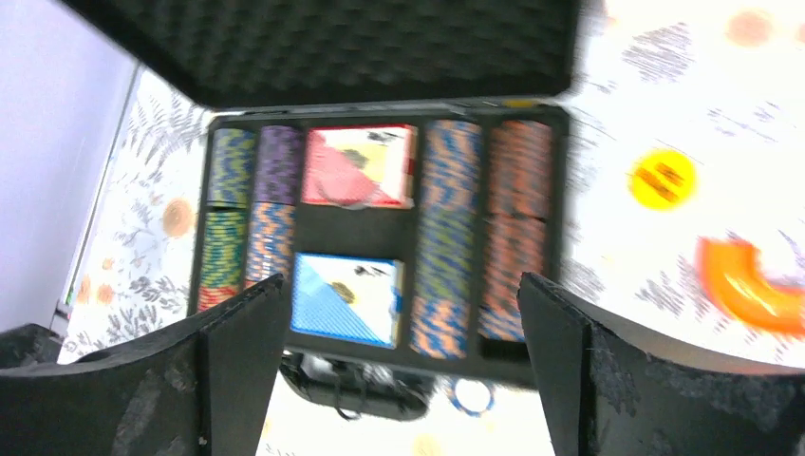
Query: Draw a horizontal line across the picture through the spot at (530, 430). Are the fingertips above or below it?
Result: In the picture, the fingertips are above the spot at (530, 430).
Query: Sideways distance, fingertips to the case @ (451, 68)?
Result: My estimate is 34 mm to the right.
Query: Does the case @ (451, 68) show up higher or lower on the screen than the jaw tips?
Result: The case @ (451, 68) is higher in the photo.
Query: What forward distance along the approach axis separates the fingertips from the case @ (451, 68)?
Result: The case @ (451, 68): 209 mm.
